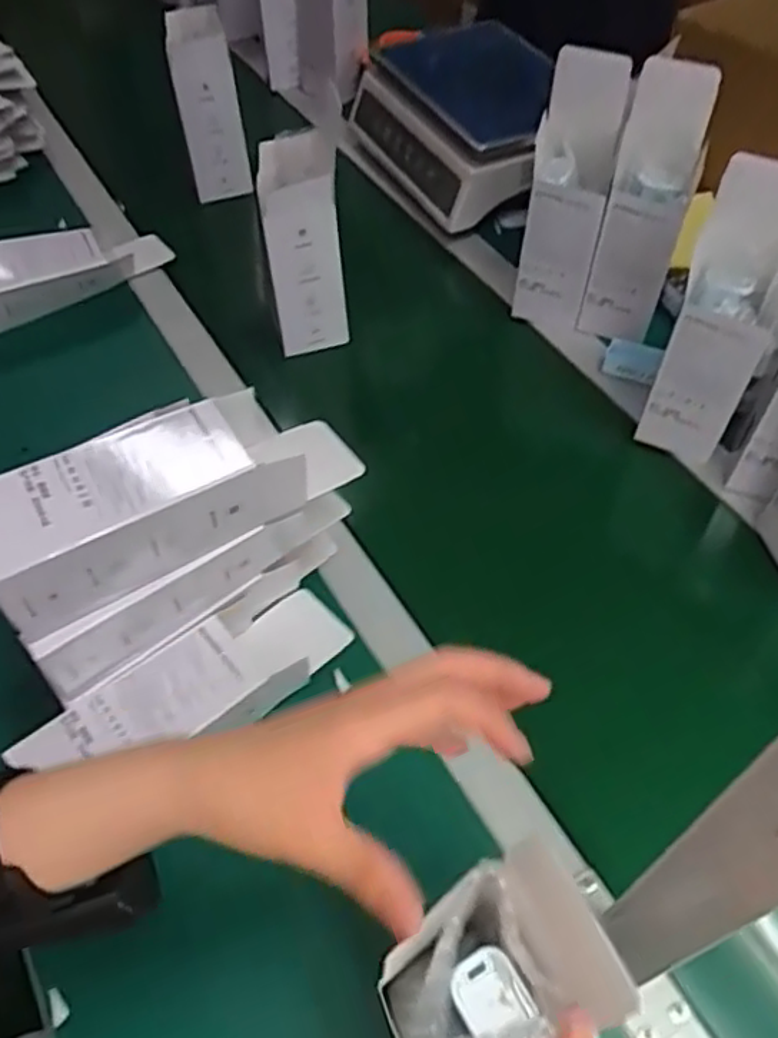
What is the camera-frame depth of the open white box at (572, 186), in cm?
78.8
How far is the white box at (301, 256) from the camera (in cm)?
79.3
